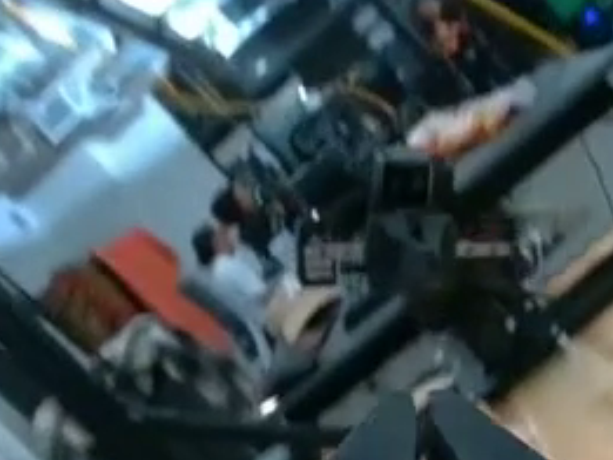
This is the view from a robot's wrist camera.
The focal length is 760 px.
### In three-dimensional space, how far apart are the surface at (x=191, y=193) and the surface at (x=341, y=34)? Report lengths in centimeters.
136.0 centimeters

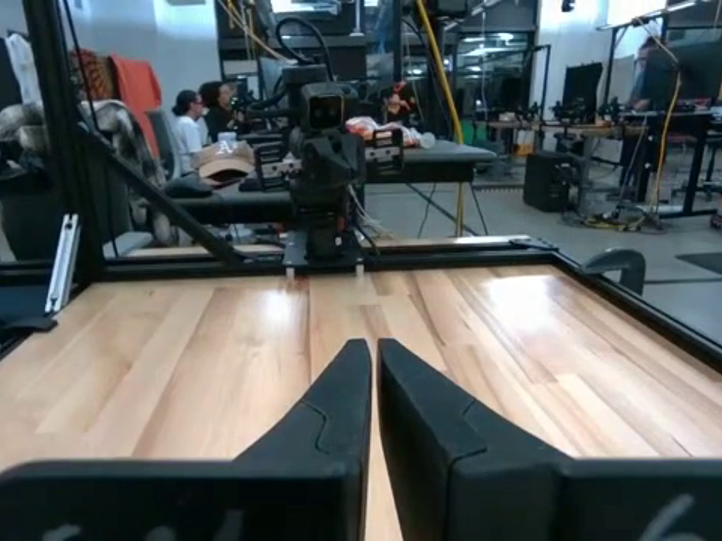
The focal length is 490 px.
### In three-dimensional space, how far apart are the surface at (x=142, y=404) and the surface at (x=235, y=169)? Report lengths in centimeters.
99.1 centimeters

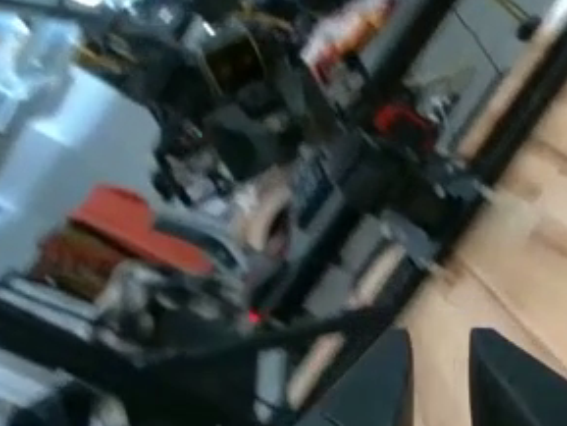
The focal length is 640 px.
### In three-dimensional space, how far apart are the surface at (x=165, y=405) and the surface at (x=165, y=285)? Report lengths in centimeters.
94.1 centimeters

